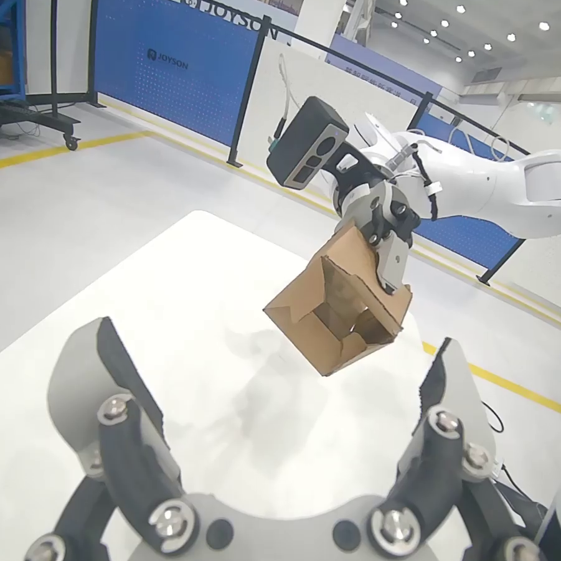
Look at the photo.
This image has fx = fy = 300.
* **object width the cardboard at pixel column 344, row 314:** 9 centimeters.
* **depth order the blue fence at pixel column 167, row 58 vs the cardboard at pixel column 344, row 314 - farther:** The blue fence.
